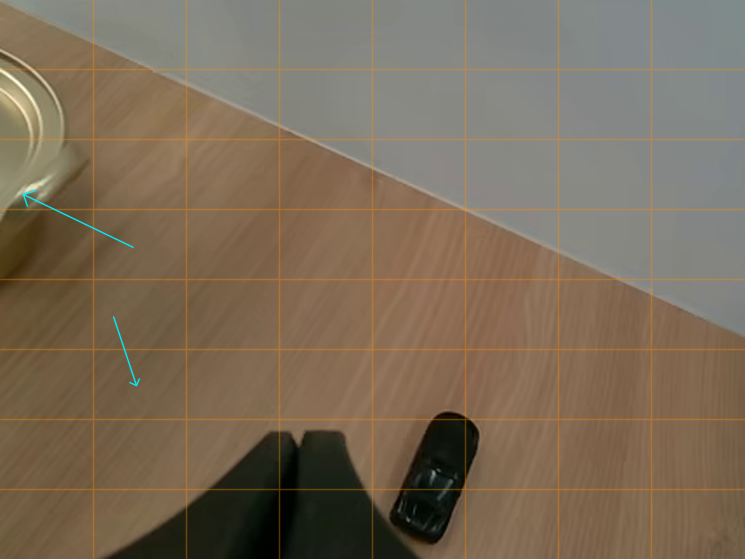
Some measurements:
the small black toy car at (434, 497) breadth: 28 mm
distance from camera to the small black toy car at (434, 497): 322 mm
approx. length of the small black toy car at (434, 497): 65 mm
